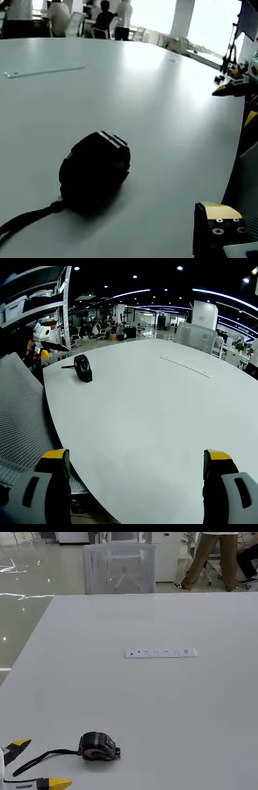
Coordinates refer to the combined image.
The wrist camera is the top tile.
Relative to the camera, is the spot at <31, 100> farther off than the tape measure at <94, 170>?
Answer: Yes.
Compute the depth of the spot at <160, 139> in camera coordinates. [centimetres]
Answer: 38.9 cm from the camera.
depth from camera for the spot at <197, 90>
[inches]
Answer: Close to 29.6 in.
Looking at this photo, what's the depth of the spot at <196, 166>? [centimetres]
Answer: Close to 34.8 cm.
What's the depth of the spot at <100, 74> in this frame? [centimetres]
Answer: Somewhere near 60.4 cm.
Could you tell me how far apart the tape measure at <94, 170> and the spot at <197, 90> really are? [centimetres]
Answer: Best guess: 65.9 cm.
